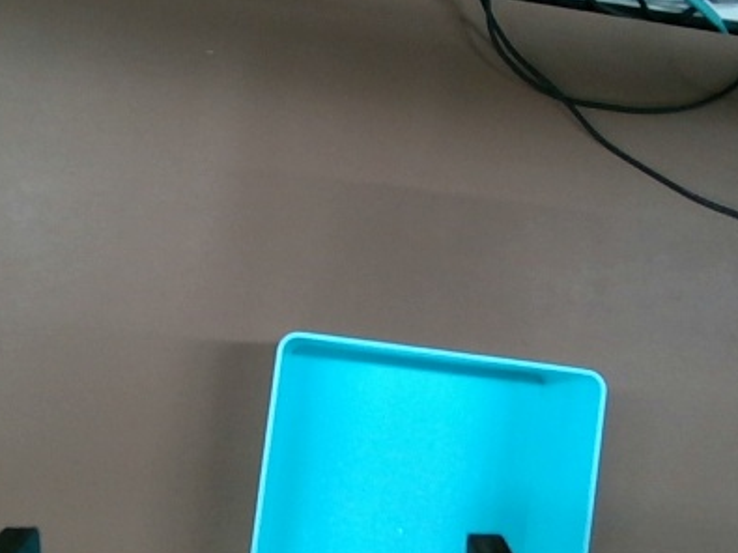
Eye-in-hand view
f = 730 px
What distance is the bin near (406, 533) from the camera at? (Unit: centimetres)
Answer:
Close to 61.8 cm.
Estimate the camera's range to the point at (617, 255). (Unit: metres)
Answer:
About 0.656 m.
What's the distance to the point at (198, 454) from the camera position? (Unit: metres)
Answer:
About 0.602 m from the camera.
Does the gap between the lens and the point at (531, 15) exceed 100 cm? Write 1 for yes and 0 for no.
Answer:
0
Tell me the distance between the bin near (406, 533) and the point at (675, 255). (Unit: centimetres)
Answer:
Close to 33.9 cm.
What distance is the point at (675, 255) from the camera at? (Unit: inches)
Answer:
Depth: 26.1 in.
